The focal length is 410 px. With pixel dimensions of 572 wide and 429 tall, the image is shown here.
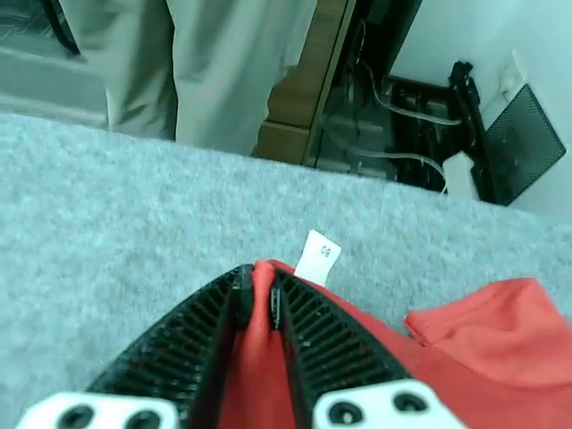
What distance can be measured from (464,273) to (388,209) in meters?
0.067

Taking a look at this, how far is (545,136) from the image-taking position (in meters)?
0.769

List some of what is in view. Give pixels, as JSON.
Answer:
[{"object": "small white tag", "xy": [317, 257]}]

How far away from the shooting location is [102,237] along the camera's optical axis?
0.265 metres

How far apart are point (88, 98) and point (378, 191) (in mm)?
1105

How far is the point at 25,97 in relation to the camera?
1.150 meters

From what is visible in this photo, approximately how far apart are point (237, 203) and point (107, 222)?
8.8 cm

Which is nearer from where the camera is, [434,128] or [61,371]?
[61,371]

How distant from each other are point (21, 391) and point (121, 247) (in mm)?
93

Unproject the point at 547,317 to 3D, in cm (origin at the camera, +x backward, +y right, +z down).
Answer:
(-24.0, 16.0, 6.4)

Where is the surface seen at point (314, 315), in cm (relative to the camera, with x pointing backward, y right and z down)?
(-10.5, 1.0, 2.7)

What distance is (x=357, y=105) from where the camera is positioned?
1.272 metres

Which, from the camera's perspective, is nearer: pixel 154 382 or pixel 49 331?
pixel 154 382

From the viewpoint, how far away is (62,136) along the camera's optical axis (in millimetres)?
312

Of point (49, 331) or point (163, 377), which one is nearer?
point (163, 377)

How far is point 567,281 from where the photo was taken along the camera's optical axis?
0.278 metres

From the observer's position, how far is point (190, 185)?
0.974 feet

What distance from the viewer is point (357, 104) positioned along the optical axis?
127.8 cm
